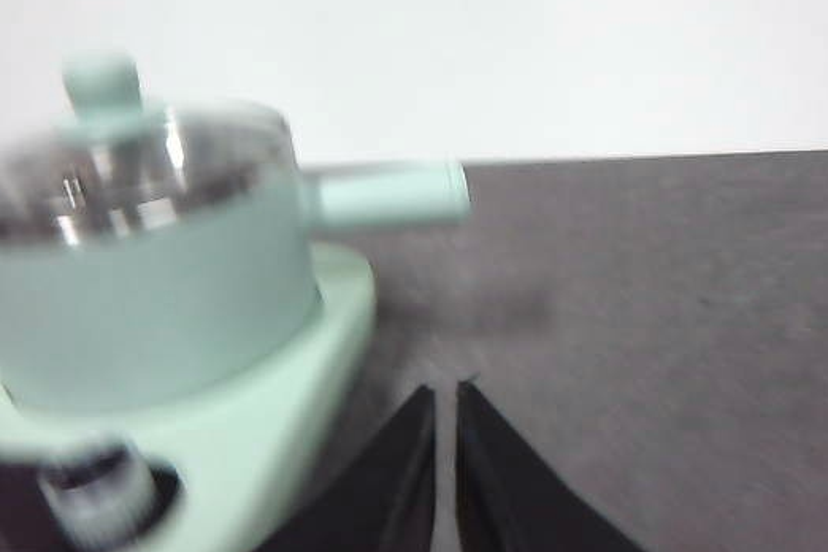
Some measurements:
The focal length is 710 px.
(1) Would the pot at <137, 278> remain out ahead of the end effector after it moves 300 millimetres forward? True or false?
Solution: false
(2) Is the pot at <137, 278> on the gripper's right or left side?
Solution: left
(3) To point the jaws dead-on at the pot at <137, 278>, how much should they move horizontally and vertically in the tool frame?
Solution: 121 millimetres left / 46 millimetres down
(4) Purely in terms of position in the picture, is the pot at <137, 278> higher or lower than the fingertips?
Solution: higher
